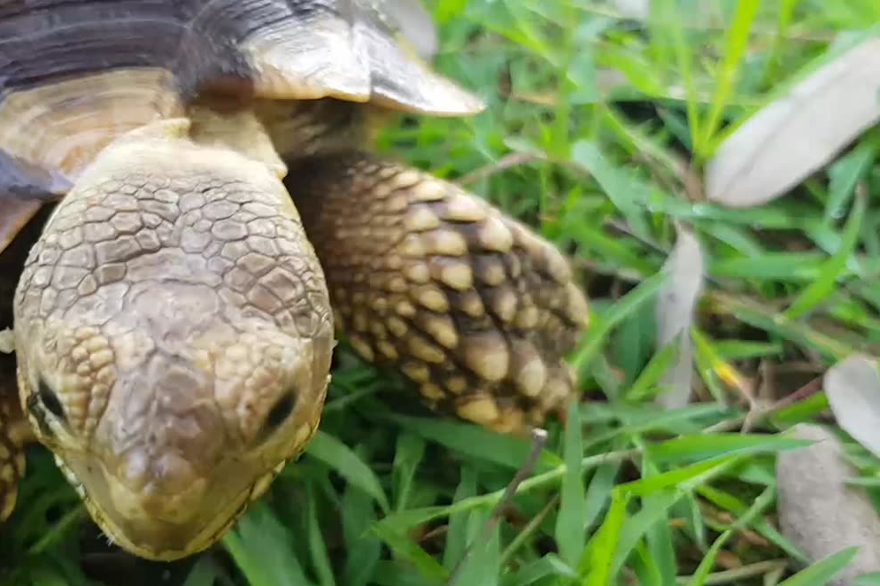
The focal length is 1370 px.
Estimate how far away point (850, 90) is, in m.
0.343
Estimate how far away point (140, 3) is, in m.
0.259
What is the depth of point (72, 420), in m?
0.217
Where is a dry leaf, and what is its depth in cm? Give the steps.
Location: (678, 315)
Edge pixels: (672, 408), (685, 229)
Apparent span = sqrt((685 - 672)^2 + (408 - 229)^2) = 179 px
Real span ≈ 4.0 cm
Depth = focal length * real span / apparent span = 1370 * 4.0 / 179 = 30.6 cm
